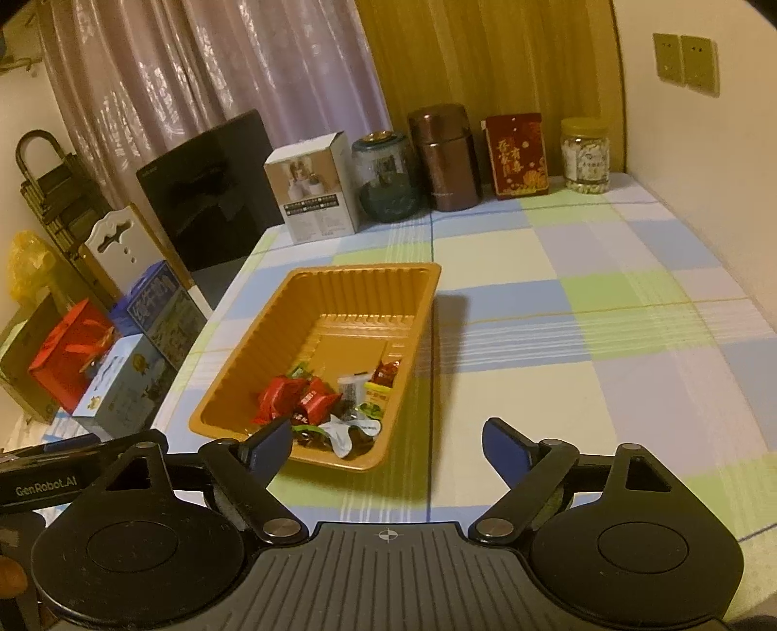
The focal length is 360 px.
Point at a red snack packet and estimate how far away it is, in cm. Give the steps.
Location: (281, 395)
Edge pixels: (262, 392), (295, 407)
Size in the image = √((295 − 262)² + (407 − 392)²) = 36 px
Real size ≈ 3.7 cm
Distance = focal length × real size / size in the image = 360 × 3.7 / 36 = 37.0 cm
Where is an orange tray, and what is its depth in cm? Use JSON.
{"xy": [338, 321], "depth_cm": 49.0}
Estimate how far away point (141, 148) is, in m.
1.40
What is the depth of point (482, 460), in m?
0.29
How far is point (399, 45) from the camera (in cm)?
51.5
